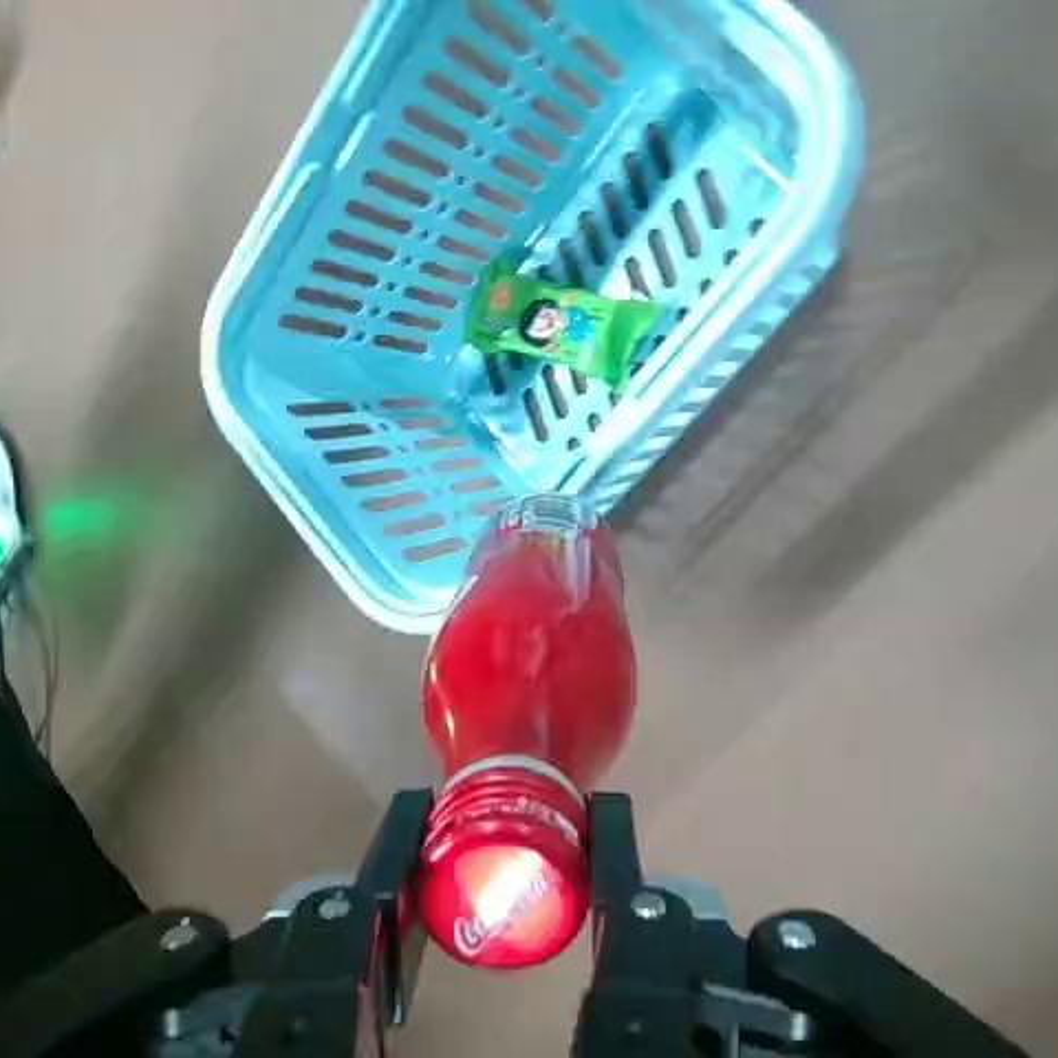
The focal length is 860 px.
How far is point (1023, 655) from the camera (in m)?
0.450
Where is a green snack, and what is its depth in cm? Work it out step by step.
Location: (587, 331)
Edge pixels: (551, 361), (571, 289)
Size in pixels = √((571 − 551)² + (361 − 289)²) = 75 px
True size ≈ 4.5 cm
Depth = focal length × true size ÷ size in pixels = 860 × 4.5 ÷ 75 = 51.6 cm
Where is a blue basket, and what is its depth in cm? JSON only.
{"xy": [664, 148], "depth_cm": 51.2}
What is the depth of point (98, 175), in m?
0.776
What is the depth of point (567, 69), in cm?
46.9
